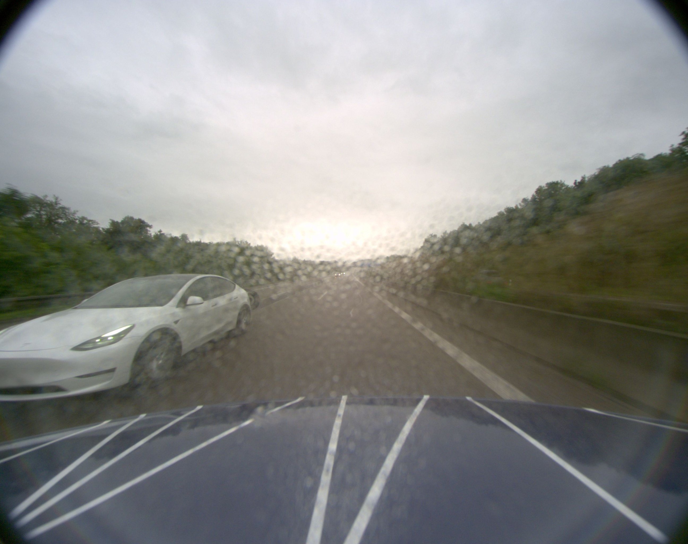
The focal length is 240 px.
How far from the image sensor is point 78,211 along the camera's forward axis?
57524 millimetres

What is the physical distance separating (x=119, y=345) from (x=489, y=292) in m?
7.58

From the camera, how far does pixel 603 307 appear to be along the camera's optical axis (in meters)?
3.99

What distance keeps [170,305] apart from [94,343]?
2.13m

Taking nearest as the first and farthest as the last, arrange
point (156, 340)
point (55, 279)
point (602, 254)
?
point (156, 340), point (602, 254), point (55, 279)

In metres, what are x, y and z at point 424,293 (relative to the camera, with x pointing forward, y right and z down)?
(9.98, 3.26, 0.78)

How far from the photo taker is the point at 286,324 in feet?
26.0

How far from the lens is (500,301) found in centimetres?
552

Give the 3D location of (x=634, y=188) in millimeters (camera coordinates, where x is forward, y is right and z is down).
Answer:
(35103, 41989, -12455)

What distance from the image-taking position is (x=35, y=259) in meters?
12.6

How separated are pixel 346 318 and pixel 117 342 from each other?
6444mm

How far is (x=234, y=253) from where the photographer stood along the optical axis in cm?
3755

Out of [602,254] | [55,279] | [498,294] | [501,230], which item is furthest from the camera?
[501,230]

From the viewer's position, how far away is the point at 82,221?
208 ft

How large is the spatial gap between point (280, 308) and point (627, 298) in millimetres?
10857

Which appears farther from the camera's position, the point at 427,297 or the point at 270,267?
the point at 270,267

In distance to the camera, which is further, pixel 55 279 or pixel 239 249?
pixel 239 249

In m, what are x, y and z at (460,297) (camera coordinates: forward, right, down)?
(7.39, 3.51, 0.69)

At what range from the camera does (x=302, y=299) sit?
15.3 metres

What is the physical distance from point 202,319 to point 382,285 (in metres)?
18.7

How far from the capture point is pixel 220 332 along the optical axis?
518cm

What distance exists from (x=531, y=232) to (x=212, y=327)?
253 feet

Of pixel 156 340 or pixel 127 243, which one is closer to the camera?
pixel 156 340
